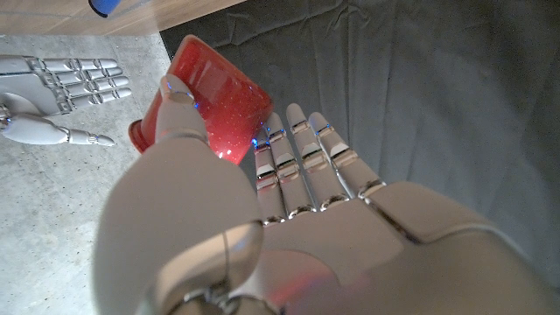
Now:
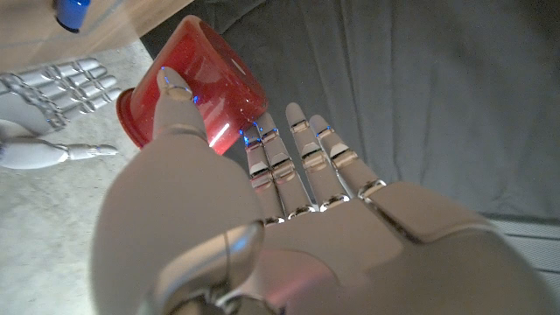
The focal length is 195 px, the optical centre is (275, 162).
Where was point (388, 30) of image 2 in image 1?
[386, 74]
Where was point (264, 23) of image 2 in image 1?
[278, 44]
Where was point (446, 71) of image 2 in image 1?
[432, 121]
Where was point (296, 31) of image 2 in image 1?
[305, 57]
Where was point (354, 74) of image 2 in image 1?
[352, 107]
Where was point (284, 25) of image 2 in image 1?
[295, 50]
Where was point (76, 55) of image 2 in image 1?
[95, 34]
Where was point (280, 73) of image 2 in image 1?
[285, 92]
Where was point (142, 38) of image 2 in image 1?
[161, 32]
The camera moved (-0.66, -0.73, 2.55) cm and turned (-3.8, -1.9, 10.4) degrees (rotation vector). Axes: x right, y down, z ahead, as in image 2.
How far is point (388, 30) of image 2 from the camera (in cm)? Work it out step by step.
Match in image 1: (386, 74)
Lens distortion: small, but non-square pixels can throw off triangulation
Depth by eye ≈ 48.0 cm
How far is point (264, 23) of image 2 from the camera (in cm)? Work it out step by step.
Match in image 1: (278, 44)
Lens distortion: small, but non-square pixels can throw off triangulation
Depth by eye ≈ 58.5 cm
